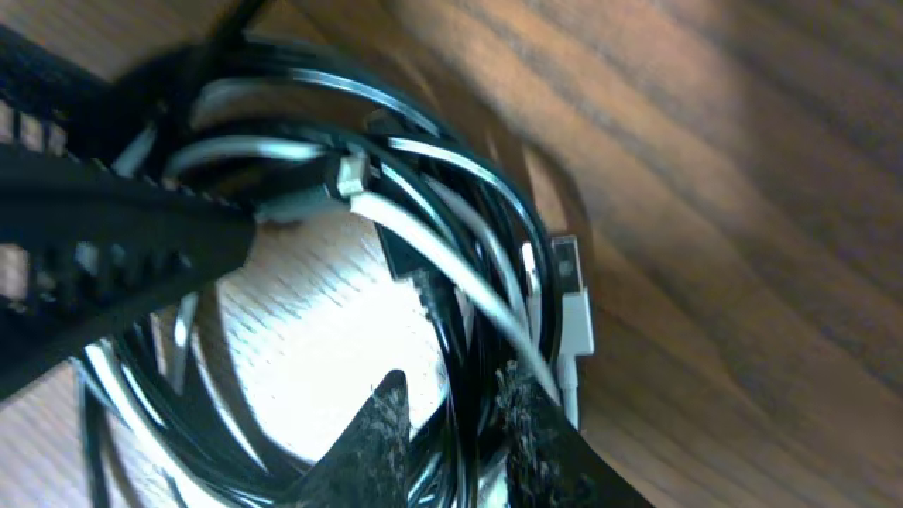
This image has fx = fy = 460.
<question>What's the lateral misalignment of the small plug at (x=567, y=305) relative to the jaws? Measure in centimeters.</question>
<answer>2.8 cm to the right.</answer>
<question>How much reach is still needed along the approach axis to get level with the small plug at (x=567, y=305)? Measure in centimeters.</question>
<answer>Approximately 1.9 cm.</answer>
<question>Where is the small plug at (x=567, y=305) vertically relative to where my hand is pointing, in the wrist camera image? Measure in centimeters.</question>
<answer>1.6 cm up.</answer>
